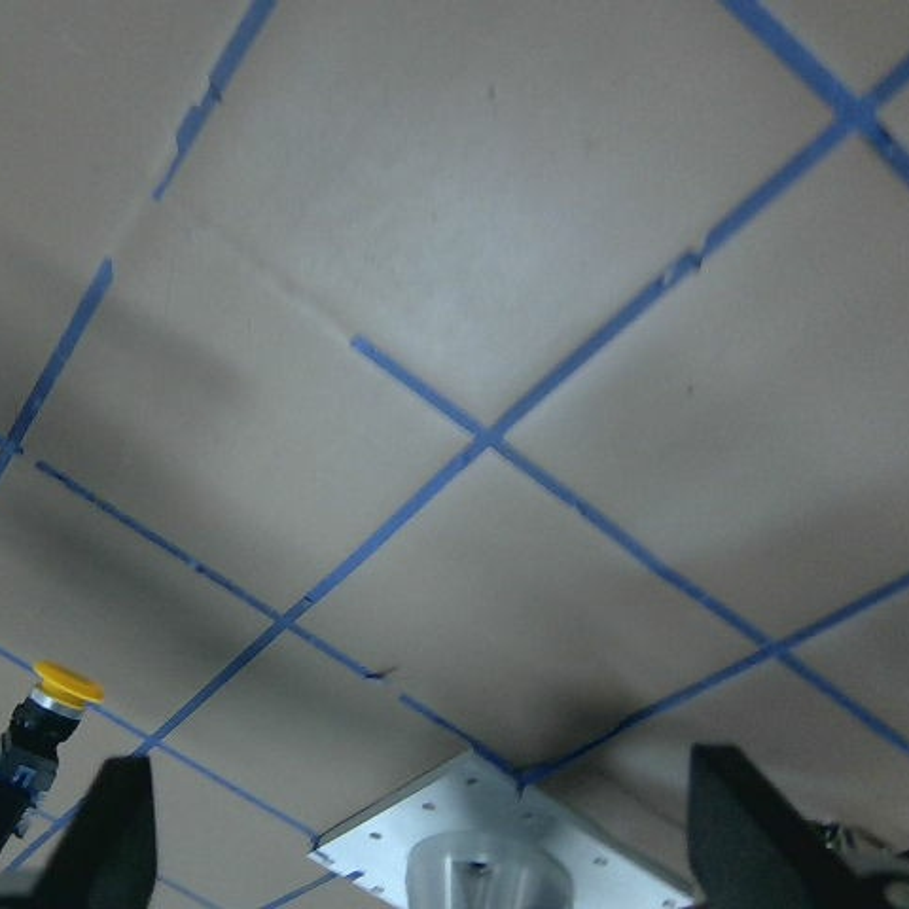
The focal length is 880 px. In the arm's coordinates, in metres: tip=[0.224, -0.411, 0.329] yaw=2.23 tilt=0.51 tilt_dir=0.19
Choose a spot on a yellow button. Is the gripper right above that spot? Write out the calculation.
Yellow button: pixel (63, 682)
Going straight down, the gripper lands at: (539, 210)
Gap right in the picture: about -0.251 m
Gap up in the picture: about -0.262 m
Picture right, in the arm's axes = (cos(yaw), sin(yaw)) = (cos(2.23), sin(2.23)) = (-0.612, 0.790)
Picture up, in the arm's axes = (-sin(yaw), cos(yaw)) = (-0.790, -0.612)
Move = gap right * picture right + gap up * picture up = -0.251 * (-0.612, 0.790) + (-0.262) * (-0.790, -0.612) = (0.361, -0.038) m
Goal = tip + move = (0.224, -0.411) + (0.361, -0.038) = (0.585, -0.449) m
Distance to move = sqrt(0.361^2 + (-0.038)^2) = 0.363 m
Lined up (within 0.02 m)? 0.363 >= 0.02, so no
